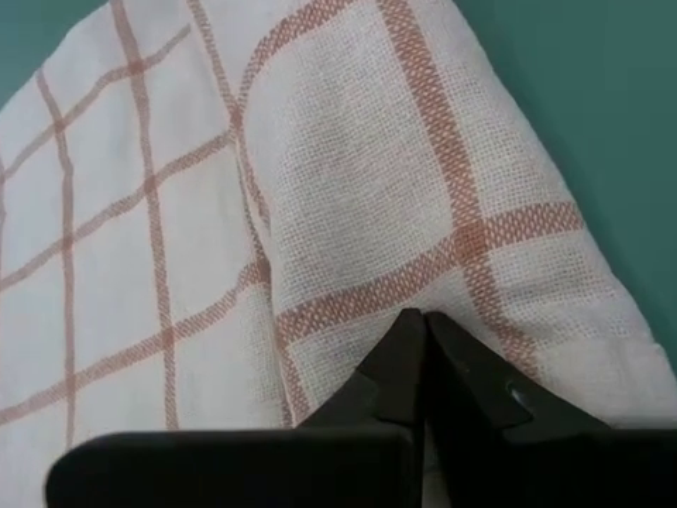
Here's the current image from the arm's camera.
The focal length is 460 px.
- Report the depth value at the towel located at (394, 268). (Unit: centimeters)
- ~11.0 centimeters
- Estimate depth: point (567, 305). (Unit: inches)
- ~3.6 inches
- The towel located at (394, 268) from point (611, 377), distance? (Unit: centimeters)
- ~5.2 centimeters
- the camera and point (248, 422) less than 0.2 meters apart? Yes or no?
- yes
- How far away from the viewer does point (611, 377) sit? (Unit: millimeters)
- ~87 millimeters
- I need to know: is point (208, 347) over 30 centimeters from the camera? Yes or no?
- no
